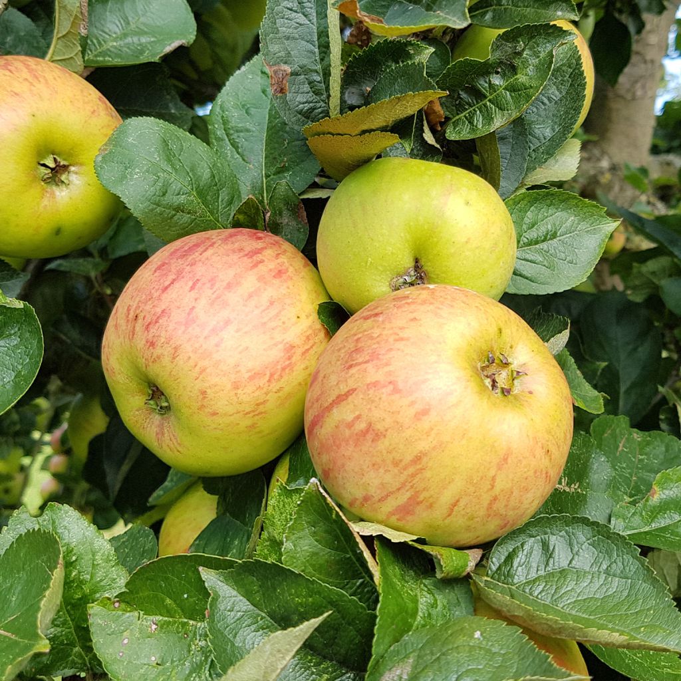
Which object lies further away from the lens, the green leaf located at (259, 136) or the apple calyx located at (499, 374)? the green leaf
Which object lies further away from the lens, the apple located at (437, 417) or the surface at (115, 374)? the surface at (115, 374)
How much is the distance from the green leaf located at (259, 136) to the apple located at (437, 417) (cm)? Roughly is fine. 16 cm
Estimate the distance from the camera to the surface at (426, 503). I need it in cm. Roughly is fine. 31 cm
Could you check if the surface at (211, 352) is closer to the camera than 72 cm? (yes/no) yes
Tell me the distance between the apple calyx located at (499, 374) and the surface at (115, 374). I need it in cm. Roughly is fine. 14 cm
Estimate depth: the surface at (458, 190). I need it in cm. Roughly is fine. 35 cm
